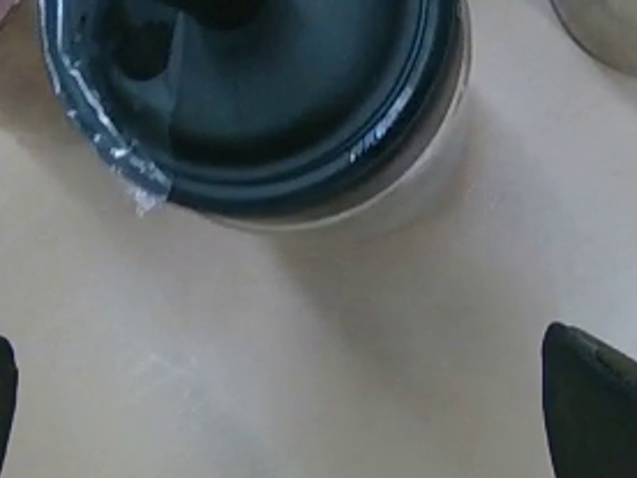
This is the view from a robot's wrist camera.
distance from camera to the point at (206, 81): 12.2 cm
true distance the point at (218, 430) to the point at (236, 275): 4.0 cm
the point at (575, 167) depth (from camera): 22.1 cm
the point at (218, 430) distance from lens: 23.7 cm
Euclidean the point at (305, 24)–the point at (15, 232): 15.5 cm
